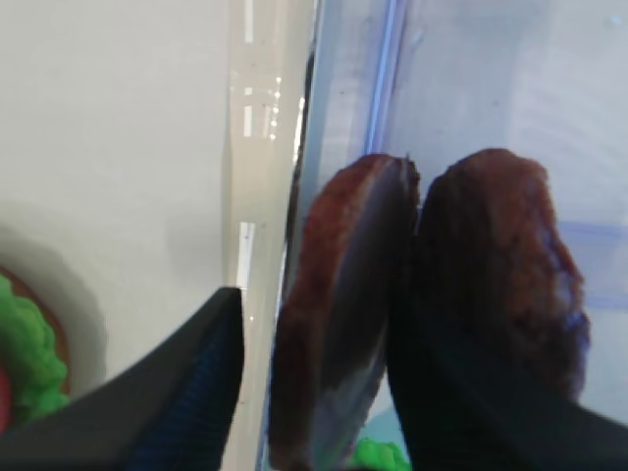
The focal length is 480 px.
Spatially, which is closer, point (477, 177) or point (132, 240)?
point (477, 177)

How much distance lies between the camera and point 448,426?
75 millimetres

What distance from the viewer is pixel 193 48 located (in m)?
0.162

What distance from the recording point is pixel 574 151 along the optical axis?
178 millimetres

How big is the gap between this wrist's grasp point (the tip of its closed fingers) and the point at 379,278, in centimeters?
2.0

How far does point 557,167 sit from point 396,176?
89 mm

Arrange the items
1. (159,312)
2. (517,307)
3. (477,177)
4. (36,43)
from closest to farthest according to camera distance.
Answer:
(517,307) < (477,177) < (36,43) < (159,312)

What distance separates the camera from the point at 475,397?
2.77 inches

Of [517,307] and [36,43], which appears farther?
[36,43]

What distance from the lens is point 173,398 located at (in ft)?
0.230

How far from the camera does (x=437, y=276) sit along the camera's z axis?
0.451ft

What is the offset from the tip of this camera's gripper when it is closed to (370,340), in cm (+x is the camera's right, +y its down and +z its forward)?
(1.5, 0.7, 0.5)

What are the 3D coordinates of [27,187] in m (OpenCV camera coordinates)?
(-0.104, -0.012, 0.174)

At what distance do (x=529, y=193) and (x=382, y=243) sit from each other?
0.036 meters

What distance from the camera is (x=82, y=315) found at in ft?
0.618

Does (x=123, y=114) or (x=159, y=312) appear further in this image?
(x=159, y=312)

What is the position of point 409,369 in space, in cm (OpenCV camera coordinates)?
(1.9, 3.1, 10.1)

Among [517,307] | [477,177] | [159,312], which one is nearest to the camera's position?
[517,307]

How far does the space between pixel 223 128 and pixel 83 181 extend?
0.177ft

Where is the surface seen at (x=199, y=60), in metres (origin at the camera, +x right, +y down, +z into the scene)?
(-0.040, -0.054, 0.163)

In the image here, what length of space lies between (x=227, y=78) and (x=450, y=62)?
3.07 inches

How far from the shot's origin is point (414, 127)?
6.86 inches

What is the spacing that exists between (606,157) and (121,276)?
0.616 ft

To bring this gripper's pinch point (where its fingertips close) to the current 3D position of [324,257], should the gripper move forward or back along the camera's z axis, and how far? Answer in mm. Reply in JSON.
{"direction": "back", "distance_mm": 20}

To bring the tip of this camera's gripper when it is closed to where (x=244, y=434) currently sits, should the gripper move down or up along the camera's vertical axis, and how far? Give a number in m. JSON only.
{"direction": "down", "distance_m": 0.066}

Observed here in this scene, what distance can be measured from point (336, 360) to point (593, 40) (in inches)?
5.63

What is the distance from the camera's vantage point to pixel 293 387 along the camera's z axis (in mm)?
103
